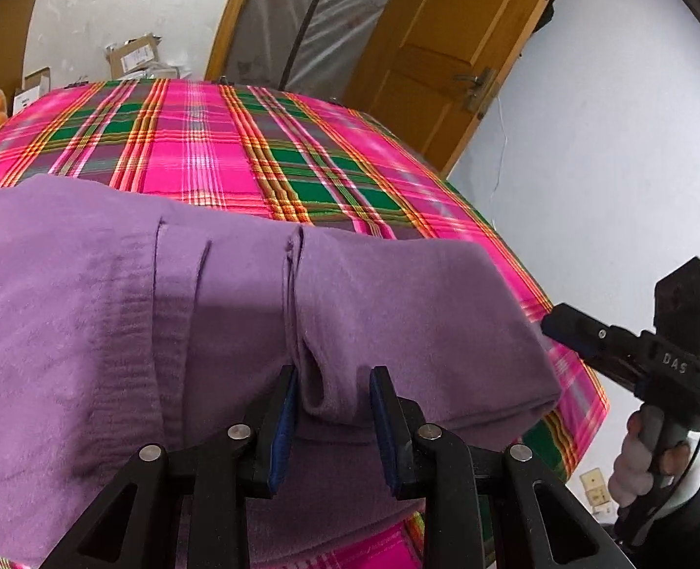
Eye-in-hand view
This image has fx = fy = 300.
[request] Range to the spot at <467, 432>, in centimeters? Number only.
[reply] 12.9
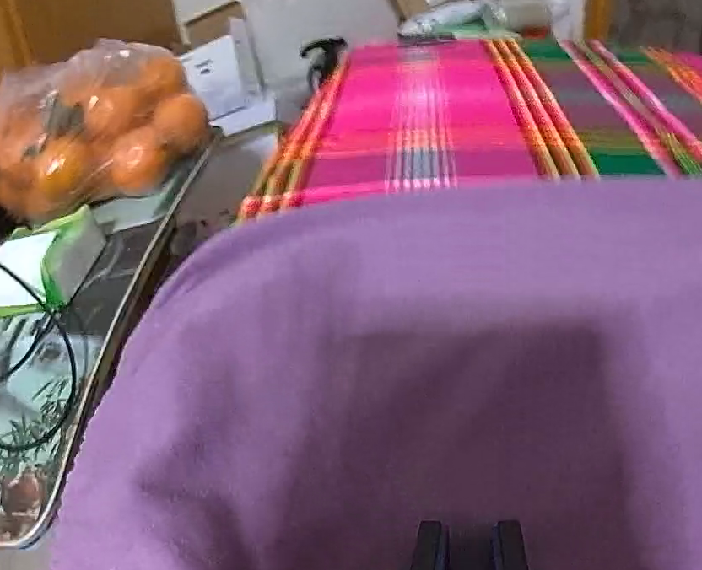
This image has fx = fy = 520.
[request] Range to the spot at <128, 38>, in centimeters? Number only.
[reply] 94.7
